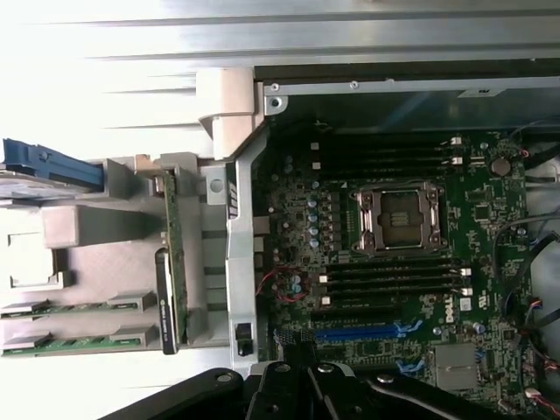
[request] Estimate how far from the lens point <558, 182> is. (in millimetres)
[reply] 383 millimetres.
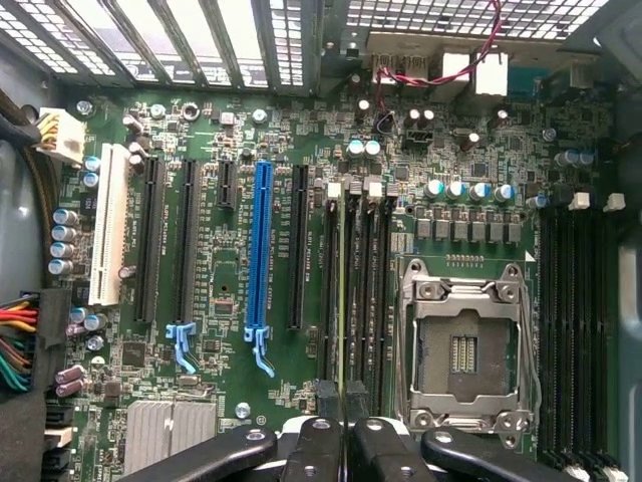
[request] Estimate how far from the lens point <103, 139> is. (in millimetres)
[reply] 227 millimetres.
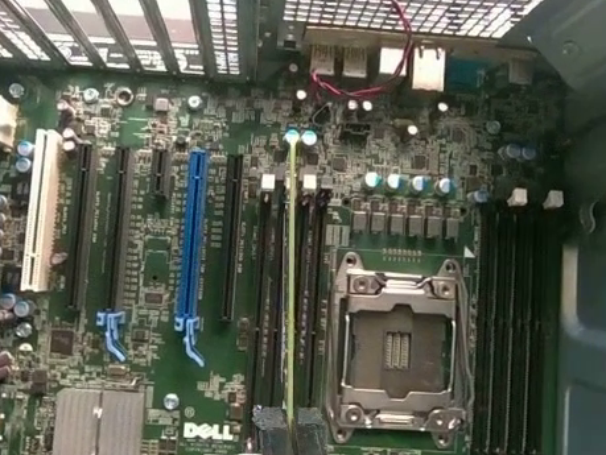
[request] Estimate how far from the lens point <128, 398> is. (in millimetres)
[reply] 269 millimetres.
